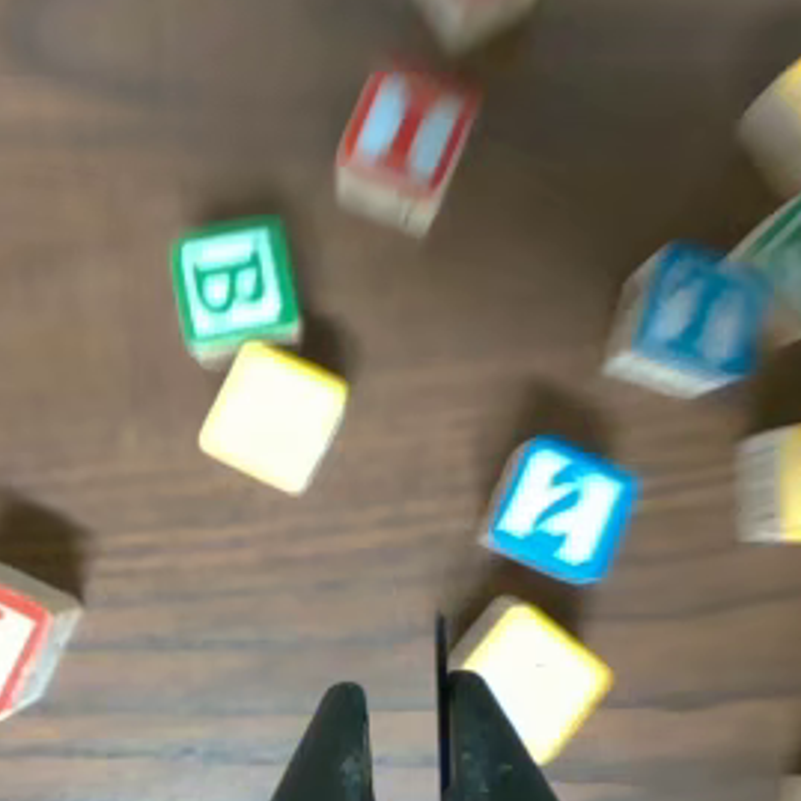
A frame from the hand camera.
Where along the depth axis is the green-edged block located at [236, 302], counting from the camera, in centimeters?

It's about 25.5 centimeters away.

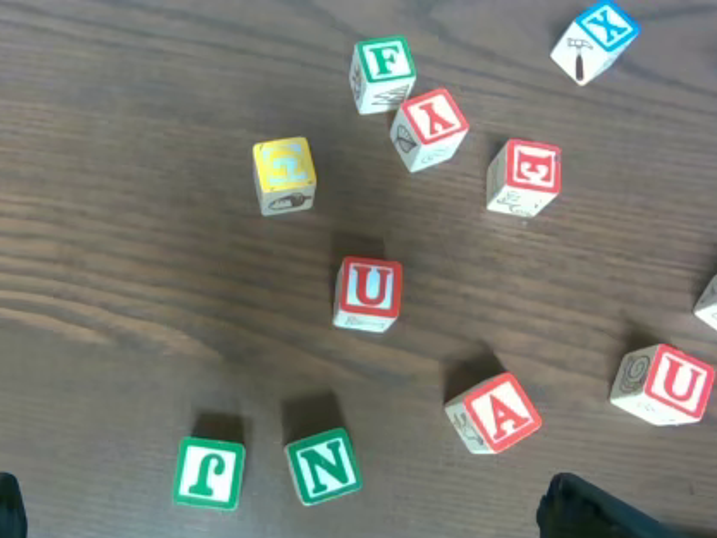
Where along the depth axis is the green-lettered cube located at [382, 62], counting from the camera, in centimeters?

It's about 32.2 centimeters away.

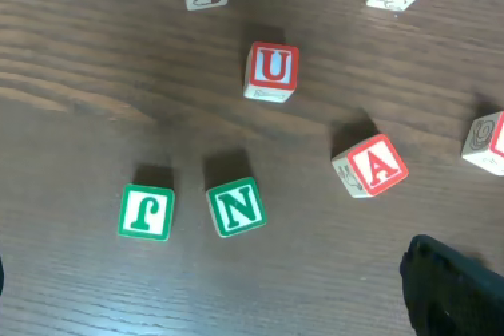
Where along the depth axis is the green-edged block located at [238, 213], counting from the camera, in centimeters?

It's about 25.6 centimeters away.

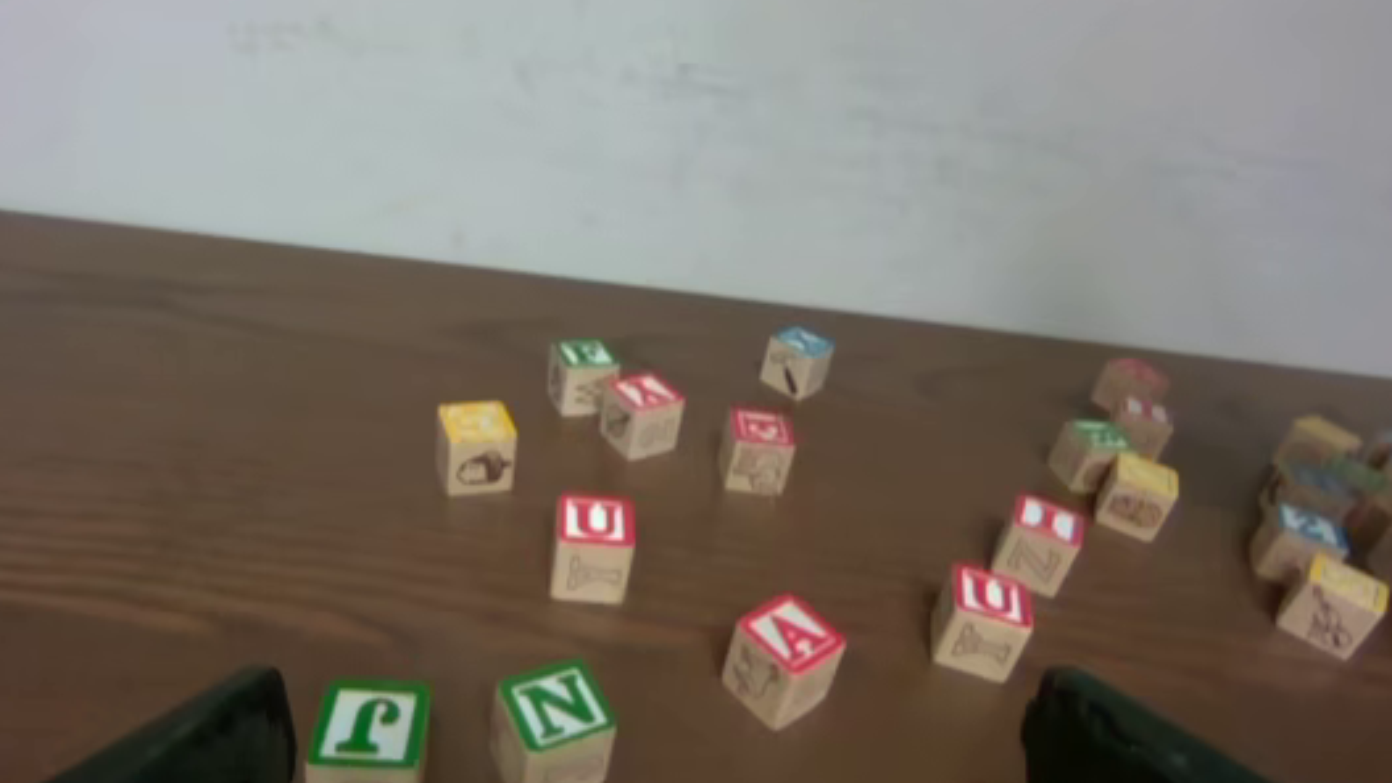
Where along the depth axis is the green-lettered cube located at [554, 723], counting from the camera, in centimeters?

It's about 25.5 centimeters away.

